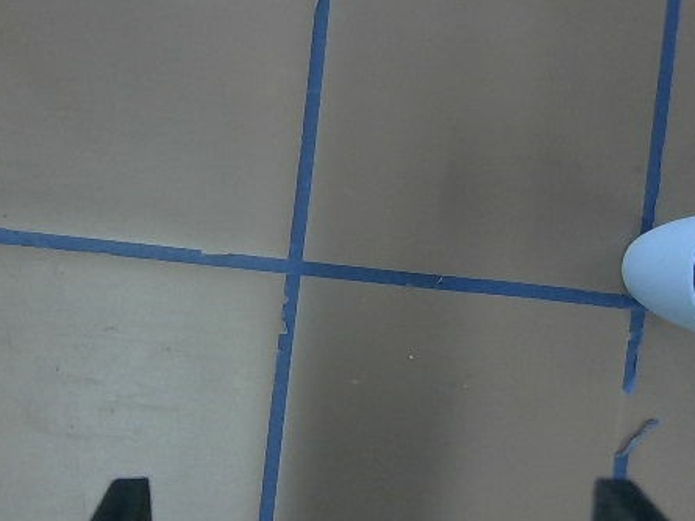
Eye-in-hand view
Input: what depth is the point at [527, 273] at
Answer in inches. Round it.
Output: 20
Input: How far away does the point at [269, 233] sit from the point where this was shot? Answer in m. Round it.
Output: 0.49
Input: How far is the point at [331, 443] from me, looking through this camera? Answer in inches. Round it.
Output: 20
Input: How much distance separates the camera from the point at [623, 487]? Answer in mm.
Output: 142
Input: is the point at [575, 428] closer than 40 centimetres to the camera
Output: No
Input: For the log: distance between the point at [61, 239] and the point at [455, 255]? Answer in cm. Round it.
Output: 27
